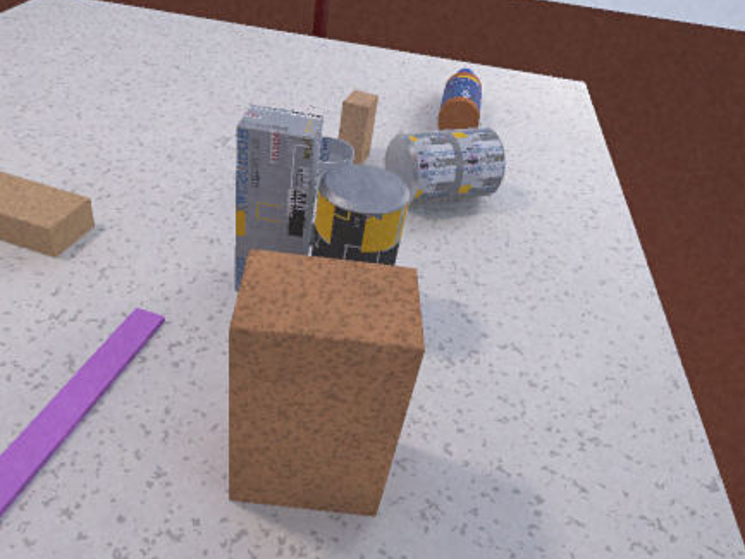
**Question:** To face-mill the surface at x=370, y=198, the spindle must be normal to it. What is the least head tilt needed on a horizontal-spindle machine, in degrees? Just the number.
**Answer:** 88

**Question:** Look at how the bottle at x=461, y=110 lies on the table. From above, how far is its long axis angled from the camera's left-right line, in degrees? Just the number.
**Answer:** 80

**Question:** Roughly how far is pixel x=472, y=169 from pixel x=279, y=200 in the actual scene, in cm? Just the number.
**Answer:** 25.9

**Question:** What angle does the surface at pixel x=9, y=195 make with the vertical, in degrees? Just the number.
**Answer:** 90

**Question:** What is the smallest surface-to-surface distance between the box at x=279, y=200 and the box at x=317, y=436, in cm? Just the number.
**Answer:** 12.9

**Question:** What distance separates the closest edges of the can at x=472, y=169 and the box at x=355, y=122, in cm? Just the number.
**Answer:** 3.7

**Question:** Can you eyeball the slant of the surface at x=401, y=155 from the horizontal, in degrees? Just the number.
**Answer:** 89

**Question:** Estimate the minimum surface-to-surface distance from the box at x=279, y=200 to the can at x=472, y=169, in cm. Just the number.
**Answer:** 15.1

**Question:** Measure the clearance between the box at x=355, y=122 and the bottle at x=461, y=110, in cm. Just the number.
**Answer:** 11.4

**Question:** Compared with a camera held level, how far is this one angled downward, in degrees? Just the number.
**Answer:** 38

